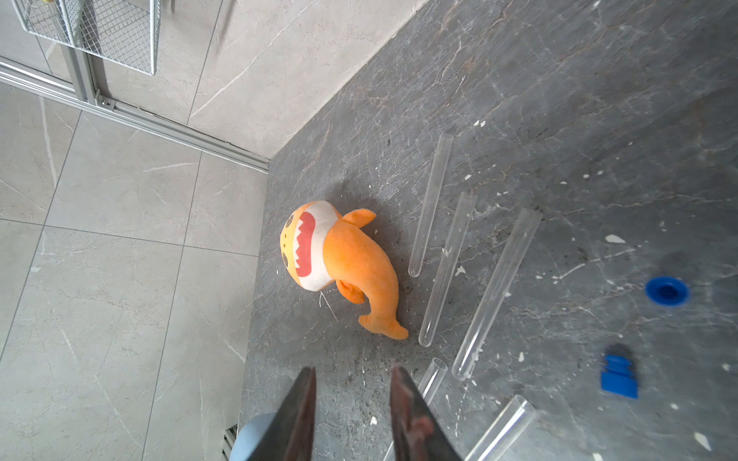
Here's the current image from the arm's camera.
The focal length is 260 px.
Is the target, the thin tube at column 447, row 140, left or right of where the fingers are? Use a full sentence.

To reach the thin tube at column 447, row 140, the hand has to go right.

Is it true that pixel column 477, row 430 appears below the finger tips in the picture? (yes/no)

Yes.

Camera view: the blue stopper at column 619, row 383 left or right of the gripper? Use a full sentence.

The lateral correction needed for the blue stopper at column 619, row 383 is to the right.

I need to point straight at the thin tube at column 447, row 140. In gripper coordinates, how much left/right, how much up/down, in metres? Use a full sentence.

To center the thin tube at column 447, row 140 on the tool axis, the gripper moves 0.100 m right and 0.044 m up.

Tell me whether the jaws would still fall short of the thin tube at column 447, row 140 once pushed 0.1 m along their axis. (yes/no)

yes

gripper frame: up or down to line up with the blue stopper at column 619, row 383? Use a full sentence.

To aim directly at the blue stopper at column 619, row 383, the end effector must shift, in its own frame, down.

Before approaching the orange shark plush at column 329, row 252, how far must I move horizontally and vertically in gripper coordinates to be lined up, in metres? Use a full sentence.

The sideways and vertical offset from the gripper's axis to the orange shark plush at column 329, row 252 is 0.035 m left and 0.075 m down.

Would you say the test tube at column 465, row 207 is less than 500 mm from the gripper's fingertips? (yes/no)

yes

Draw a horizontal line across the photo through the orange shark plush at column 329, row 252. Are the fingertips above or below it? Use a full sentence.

The fingertips appear below the orange shark plush at column 329, row 252 in the photo.

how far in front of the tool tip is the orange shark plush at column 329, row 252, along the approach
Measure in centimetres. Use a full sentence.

Projected onto the approach axis, the distance from the fingertips to the orange shark plush at column 329, row 252 comes to 20.9 cm.

